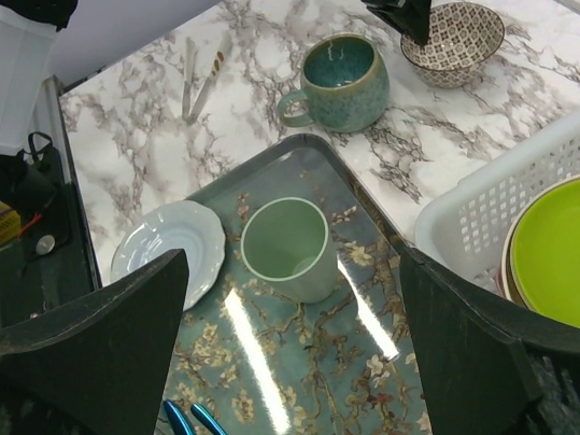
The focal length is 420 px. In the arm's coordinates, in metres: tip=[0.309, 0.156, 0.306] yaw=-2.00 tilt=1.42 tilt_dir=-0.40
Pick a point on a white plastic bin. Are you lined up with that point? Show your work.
White plastic bin: at (461, 229)
Where the gripper would land if lowered vertically: (374, 382)
Offset right in the picture ≈ 0.093 m
Offset up in the picture ≈ 0.111 m
Picture right, in the arm's axes = (cos(yaw), sin(yaw)) = (cos(-2.00), sin(-2.00)) = (-0.416, -0.909)
Picture up, in the arm's axes = (-sin(yaw), cos(yaw)) = (0.909, -0.416)
Move = offset right × picture right + offset up × picture up = 0.093 × (-0.416, -0.909) + 0.111 × (0.909, -0.416) = (0.062, -0.131) m
Target = tip + move = (0.309, 0.156) + (0.062, -0.131) = (0.371, 0.025) m
Length of the move = √(0.062² + (-0.131)²) = 0.145 m
Lined up (within 0.02 m)? 0.145 ≥ 0.02, so no
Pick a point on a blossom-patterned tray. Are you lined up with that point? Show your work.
Blossom-patterned tray: at (300, 380)
Where the gripper would land if lowered vertically: (374, 382)
Offset right in the picture ≈ -0.070 m
Offset up in the picture ≈ 0.004 m
Picture right, in the arm's axes = (cos(yaw), sin(yaw)) = (cos(-2.00), sin(-2.00)) = (-0.416, -0.909)
Picture up, in the arm's axes = (-sin(yaw), cos(yaw)) = (0.909, -0.416)
Move = offset right × picture right + offset up × picture up = -0.070 × (-0.416, -0.909) + 0.004 × (0.909, -0.416) = (0.033, 0.062) m
Target = tip + move = (0.309, 0.156) + (0.033, 0.062) = (0.342, 0.218) m
Length of the move = √(0.033² + 0.062²) = 0.070 m
Lined up (within 0.02 m)? 0.070 ≥ 0.02, so no
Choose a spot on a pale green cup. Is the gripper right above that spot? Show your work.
Pale green cup: at (288, 249)
Where the gripper would land if lowered vertically: (374, 382)
Offset right in the picture ≈ -0.072 m
Offset up in the picture ≈ 0.123 m
Picture right, in the arm's axes = (cos(yaw), sin(yaw)) = (cos(-2.00), sin(-2.00)) = (-0.416, -0.909)
Picture up, in the arm's axes = (-sin(yaw), cos(yaw)) = (0.909, -0.416)
Move = offset right × picture right + offset up × picture up = -0.072 × (-0.416, -0.909) + 0.123 × (0.909, -0.416) = (0.142, 0.014) m
Target = tip + move = (0.309, 0.156) + (0.142, 0.014) = (0.451, 0.170) m
Length of the move = √(0.142² + 0.014²) = 0.143 m
Lined up (within 0.02 m)? 0.143 ≥ 0.02, so no
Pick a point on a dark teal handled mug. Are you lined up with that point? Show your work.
Dark teal handled mug: at (343, 93)
Where the gripper would land if lowered vertically: (374, 382)
Offset right in the picture ≈ 0.000 m
Offset up in the picture ≈ 0.288 m
Picture right, in the arm's axes = (cos(yaw), sin(yaw)) = (cos(-2.00), sin(-2.00)) = (-0.416, -0.909)
Picture up, in the arm's axes = (-sin(yaw), cos(yaw)) = (0.909, -0.416)
Move = offset right × picture right + offset up × picture up = 0.000 × (-0.416, -0.909) + 0.288 × (0.909, -0.416) = (0.262, -0.120) m
Target = tip + move = (0.309, 0.156) + (0.262, -0.120) = (0.571, 0.036) m
Length of the move = √(0.262² + (-0.120)²) = 0.288 m
Lined up (within 0.02 m)? 0.288 ≥ 0.02, so no
